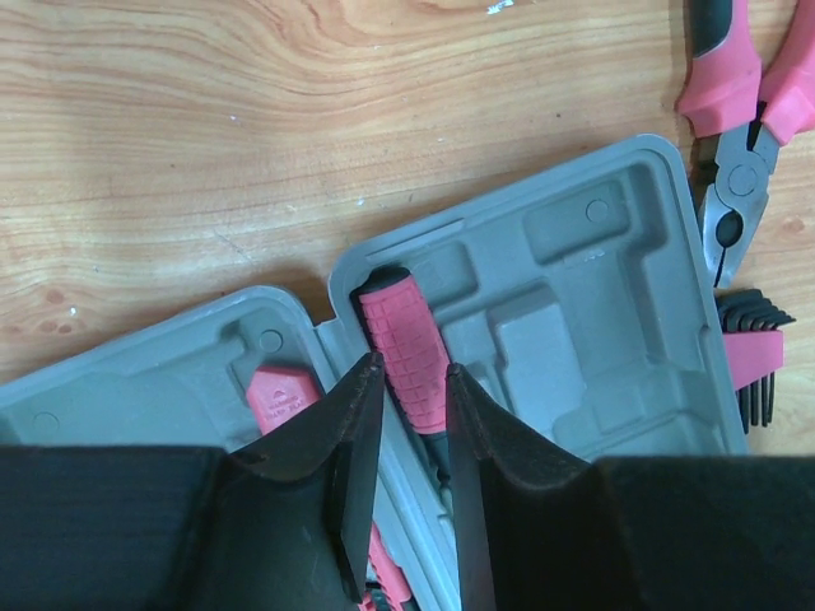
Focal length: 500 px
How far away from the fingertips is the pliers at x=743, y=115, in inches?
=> 5.5 in from the fingertips.
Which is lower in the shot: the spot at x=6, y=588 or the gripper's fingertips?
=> The spot at x=6, y=588 is lower in the shot.
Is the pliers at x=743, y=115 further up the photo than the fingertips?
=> Yes.
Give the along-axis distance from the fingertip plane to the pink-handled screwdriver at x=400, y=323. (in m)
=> 0.017 m or so.
